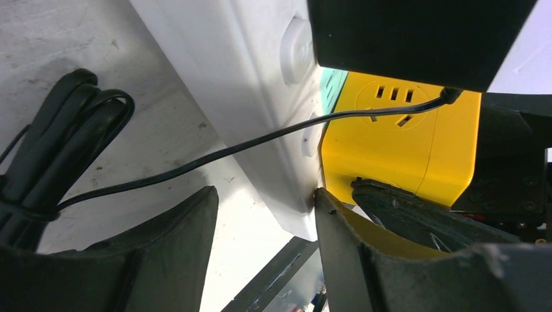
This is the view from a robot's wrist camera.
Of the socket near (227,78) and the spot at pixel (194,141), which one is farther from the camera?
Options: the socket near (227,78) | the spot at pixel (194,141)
the spot at pixel (194,141)
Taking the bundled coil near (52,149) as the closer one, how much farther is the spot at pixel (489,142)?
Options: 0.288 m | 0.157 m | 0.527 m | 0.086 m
0.086 m
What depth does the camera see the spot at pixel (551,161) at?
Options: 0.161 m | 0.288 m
0.161 m
